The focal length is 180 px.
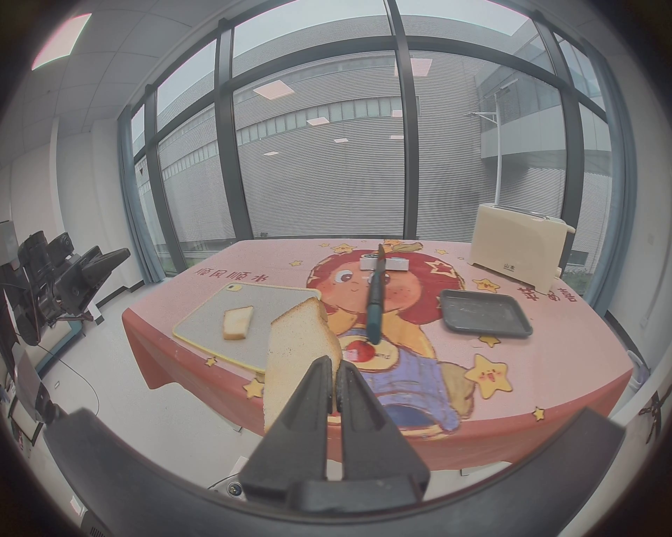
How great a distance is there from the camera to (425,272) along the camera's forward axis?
15.83 inches

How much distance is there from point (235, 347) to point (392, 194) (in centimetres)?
131.8

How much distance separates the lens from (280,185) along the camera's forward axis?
1.431 m

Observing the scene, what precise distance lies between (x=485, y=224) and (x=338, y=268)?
390 millimetres

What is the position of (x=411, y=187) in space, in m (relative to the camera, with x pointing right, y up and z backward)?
(0.480, 0.512, -1.054)

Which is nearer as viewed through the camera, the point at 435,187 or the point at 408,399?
the point at 408,399

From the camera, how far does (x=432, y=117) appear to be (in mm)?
893

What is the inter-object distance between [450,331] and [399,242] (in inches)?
16.38

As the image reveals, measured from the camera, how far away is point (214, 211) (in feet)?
5.290

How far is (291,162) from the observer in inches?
51.75

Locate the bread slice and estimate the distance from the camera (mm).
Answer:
[296,353], 96 mm

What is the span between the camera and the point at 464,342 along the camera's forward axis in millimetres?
213

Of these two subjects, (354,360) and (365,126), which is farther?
(365,126)

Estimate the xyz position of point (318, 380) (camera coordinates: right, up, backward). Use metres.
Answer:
(-0.007, -0.048, -0.070)

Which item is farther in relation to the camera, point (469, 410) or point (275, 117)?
point (275, 117)

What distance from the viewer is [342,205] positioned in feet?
4.532

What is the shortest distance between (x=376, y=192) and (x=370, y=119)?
0.534 meters

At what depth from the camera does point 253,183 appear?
4.837 ft
